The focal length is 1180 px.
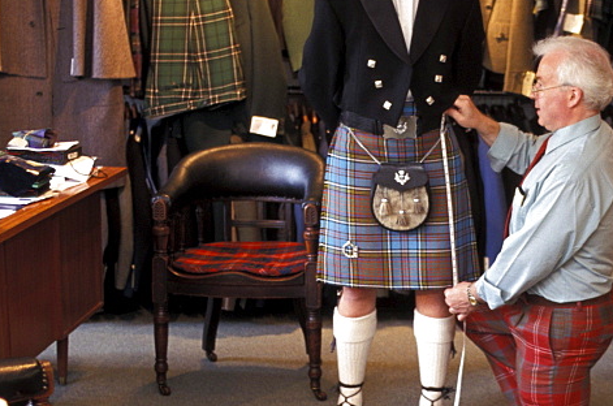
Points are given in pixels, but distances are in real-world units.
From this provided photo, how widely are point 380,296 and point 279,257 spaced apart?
45.8 inches

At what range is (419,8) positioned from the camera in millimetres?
3524

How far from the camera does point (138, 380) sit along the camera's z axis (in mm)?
4344

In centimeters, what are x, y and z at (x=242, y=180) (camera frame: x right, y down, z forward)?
(-23, -8, 442)

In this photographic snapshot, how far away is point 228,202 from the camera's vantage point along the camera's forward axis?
16.0 ft

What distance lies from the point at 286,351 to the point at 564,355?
1613 millimetres

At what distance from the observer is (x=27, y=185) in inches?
145

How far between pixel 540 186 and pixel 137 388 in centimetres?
172

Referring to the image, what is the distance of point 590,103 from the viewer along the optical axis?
3.31 metres

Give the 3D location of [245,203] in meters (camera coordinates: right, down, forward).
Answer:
(-0.27, 0.00, 5.21)

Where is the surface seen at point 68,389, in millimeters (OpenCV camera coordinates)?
(-838, 661, 4247)

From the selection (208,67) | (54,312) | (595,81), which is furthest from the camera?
(208,67)

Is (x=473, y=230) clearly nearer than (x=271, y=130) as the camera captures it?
Yes

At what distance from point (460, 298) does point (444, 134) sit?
0.55 m

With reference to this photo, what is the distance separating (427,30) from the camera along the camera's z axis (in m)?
3.51

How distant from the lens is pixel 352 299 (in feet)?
12.0

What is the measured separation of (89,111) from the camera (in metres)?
4.96

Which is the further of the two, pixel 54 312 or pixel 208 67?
pixel 208 67

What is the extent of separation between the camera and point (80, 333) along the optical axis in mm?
4995

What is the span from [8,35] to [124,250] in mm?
1029

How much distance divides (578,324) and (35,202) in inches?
65.8

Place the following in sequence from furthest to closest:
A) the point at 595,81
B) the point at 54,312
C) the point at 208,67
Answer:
the point at 208,67, the point at 54,312, the point at 595,81
